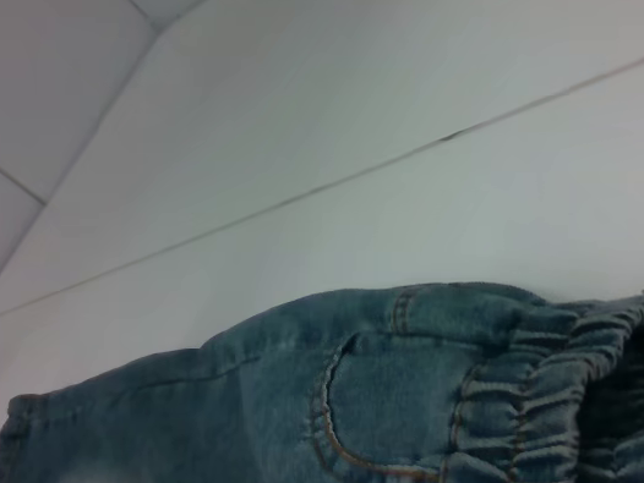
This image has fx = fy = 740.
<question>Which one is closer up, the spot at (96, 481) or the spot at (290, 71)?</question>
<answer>the spot at (96, 481)</answer>
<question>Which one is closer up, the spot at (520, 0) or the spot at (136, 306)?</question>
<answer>the spot at (520, 0)</answer>
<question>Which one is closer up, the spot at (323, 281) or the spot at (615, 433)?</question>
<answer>the spot at (615, 433)</answer>
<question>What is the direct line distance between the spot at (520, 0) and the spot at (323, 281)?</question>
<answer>~23.6 cm</answer>
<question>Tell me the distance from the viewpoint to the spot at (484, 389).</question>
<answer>~24.5 cm</answer>
